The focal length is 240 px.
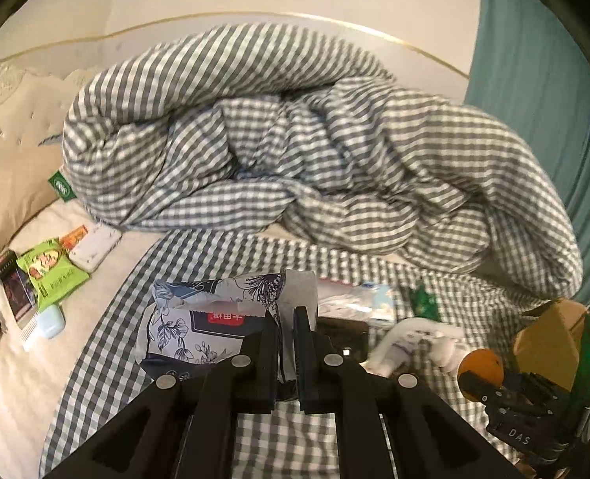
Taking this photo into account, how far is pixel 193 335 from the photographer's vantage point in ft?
0.361

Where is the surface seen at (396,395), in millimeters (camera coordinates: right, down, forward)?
(32, 46, 58)

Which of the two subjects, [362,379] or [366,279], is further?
[366,279]

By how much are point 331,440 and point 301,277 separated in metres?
0.200

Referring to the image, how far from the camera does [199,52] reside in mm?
230

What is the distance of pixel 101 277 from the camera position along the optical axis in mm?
294

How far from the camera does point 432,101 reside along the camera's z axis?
290 mm

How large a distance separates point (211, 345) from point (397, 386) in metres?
0.088

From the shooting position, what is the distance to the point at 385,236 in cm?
41.7

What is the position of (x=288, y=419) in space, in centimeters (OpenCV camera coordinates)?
(-0.5, 18.9, 20.4)

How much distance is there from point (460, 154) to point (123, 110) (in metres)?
0.501

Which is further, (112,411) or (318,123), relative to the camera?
(318,123)

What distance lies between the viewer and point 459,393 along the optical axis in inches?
9.38

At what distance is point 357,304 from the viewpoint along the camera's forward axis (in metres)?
0.303

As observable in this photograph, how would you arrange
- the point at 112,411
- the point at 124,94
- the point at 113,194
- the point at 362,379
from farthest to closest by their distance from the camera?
the point at 113,194 > the point at 124,94 > the point at 112,411 > the point at 362,379

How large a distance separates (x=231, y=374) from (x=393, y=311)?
0.320 meters

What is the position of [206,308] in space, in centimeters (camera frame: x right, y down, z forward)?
(-4.6, 3.6, 11.9)

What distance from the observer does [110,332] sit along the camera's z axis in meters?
0.223

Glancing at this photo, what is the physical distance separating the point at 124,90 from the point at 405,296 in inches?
20.82

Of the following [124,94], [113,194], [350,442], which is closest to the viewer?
[350,442]

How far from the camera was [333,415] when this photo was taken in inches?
8.39

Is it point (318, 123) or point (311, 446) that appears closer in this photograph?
point (311, 446)

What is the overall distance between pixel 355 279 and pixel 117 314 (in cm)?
36.3
